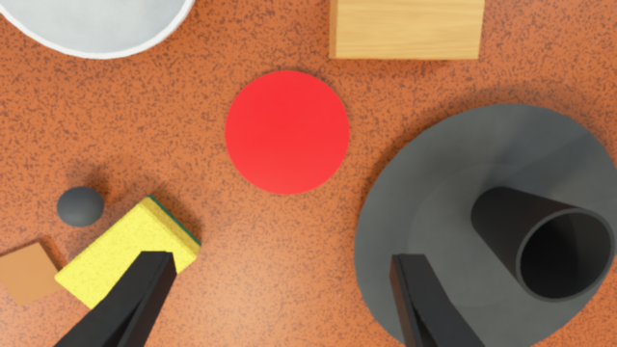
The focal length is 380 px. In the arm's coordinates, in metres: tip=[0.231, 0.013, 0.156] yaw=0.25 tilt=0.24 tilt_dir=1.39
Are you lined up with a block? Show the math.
Block: at (405, 29)
Where the gripper would land: (278, 145)
Offset right in the image ~ 0.088 m
Offset up in the image ~ 0.087 m
Image right, in the arm's axes = (cos(yaw), sin(yaw)) = (cos(0.25), sin(0.25)) = (0.969, 0.247)
Image up, in the arm's axes = (-sin(yaw), cos(yaw)) = (-0.247, 0.969)
Move = offset right * image right + offset up * image up = 0.088 * (0.969, 0.247) + 0.087 * (-0.247, 0.969) = (0.064, 0.106) m
New position = tip + move = (0.231, 0.013) + (0.064, 0.106) = (0.295, 0.119) m
Length of the move = sqrt(0.064**2 + 0.106**2) = 0.124 m
Lined up (within 0.02 m)? 0.124 >= 0.02, so no
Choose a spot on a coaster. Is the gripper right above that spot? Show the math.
Coaster: at (286, 132)
Where the gripper would land: (278, 145)
Offset right in the image ~ 0.007 m
Offset up in the image ~ 0.011 m
Image right, in the arm's axes = (cos(yaw), sin(yaw)) = (cos(0.25), sin(0.25)) = (0.969, 0.247)
Image up, in the arm's axes = (-sin(yaw), cos(yaw)) = (-0.247, 0.969)
Move = offset right * image right + offset up * image up = 0.007 * (0.969, 0.247) + 0.011 * (-0.247, 0.969) = (0.004, 0.012) m
New position = tip + move = (0.231, 0.013) + (0.004, 0.012) = (0.235, 0.025) m
Length of the move = sqrt(0.004**2 + 0.012**2) = 0.013 m
Lined up (within 0.02 m)? 0.013 < 0.02, so yes
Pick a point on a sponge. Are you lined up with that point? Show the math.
Sponge: at (123, 248)
Where the gripper would land: (278, 145)
Offset right in the image ~ -0.122 m
Offset up in the image ~ -0.076 m
Image right, in the arm's axes = (cos(yaw), sin(yaw)) = (cos(0.25), sin(0.25)) = (0.969, 0.247)
Image up, in the arm's axes = (-sin(yaw), cos(yaw)) = (-0.247, 0.969)
Move = offset right * image right + offset up * image up = -0.122 * (0.969, 0.247) + (-0.076) * (-0.247, 0.969) = (-0.099, -0.104) m
New position = tip + move = (0.231, 0.013) + (-0.099, -0.104) = (0.132, -0.091) m
Length of the move = sqrt((-0.099)**2 + (-0.104)**2) = 0.144 m
Lined up (within 0.02 m)? 0.144 >= 0.02, so no
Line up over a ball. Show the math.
Ball: at (80, 206)
Where the gripper would land: (278, 145)
Offset right in the image ~ -0.147 m
Offset up in the image ~ -0.040 m
Image right, in the arm's axes = (cos(yaw), sin(yaw)) = (cos(0.25), sin(0.25)) = (0.969, 0.247)
Image up, in the arm's axes = (-sin(yaw), cos(yaw)) = (-0.247, 0.969)
Move = offset right * image right + offset up * image up = -0.147 * (0.969, 0.247) + (-0.040) * (-0.247, 0.969) = (-0.133, -0.075) m
New position = tip + move = (0.231, 0.013) + (-0.133, -0.075) = (0.098, -0.062) m
Length of the move = sqrt((-0.133)**2 + (-0.075)**2) = 0.153 m
Lined up already (within 0.02 m)? 0.153 >= 0.02, so no
